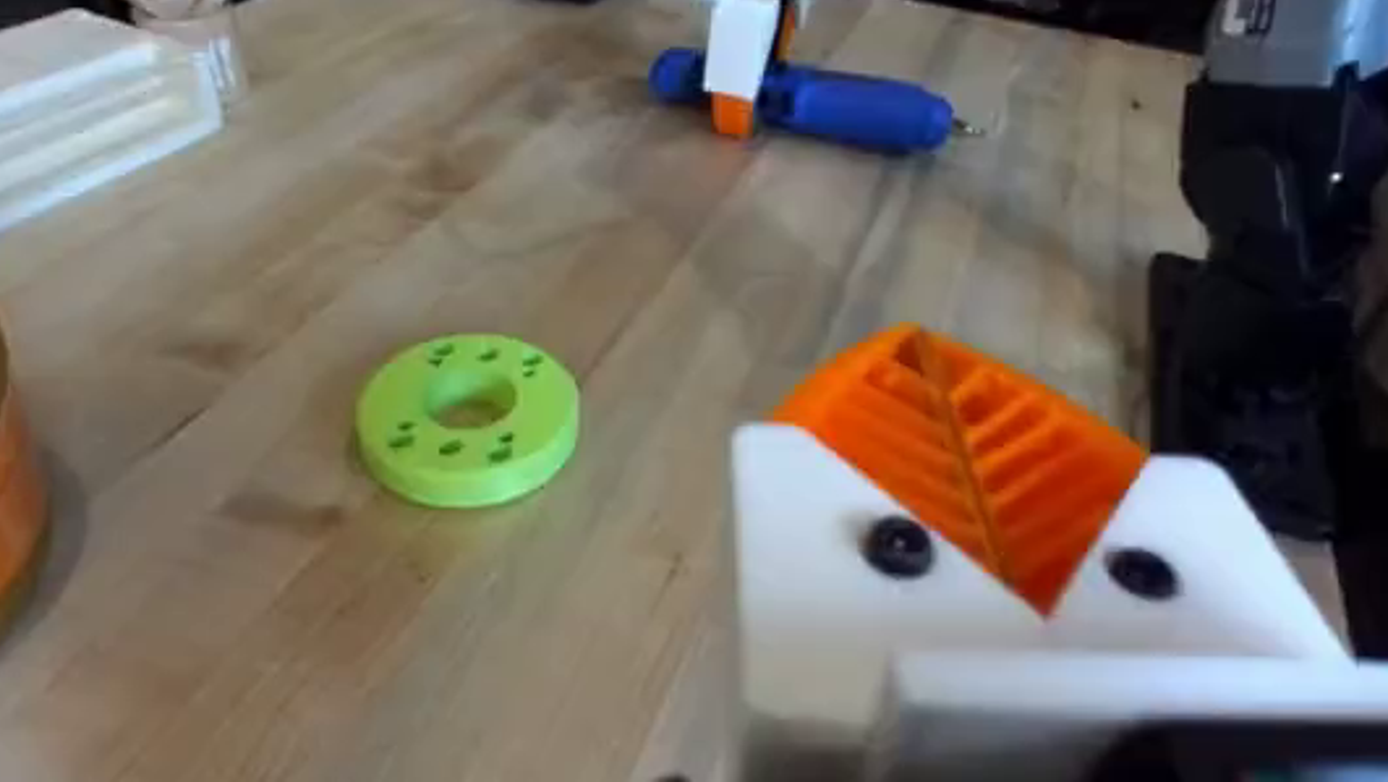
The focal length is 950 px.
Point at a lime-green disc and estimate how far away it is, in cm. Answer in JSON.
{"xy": [466, 419], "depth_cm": 40.1}
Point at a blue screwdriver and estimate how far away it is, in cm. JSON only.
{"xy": [874, 113], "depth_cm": 63.4}
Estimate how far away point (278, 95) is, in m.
0.652
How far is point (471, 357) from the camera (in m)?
0.410
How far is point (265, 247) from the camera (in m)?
0.505
